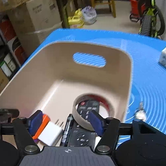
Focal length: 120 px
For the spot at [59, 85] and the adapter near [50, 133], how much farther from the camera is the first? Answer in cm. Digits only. 11.4
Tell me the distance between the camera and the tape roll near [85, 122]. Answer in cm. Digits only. 22.5
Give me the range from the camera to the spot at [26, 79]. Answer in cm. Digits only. 24.4
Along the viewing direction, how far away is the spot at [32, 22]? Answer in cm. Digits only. 77.8
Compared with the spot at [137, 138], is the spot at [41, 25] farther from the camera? Yes
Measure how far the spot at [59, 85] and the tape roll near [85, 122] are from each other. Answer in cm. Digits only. 15.5
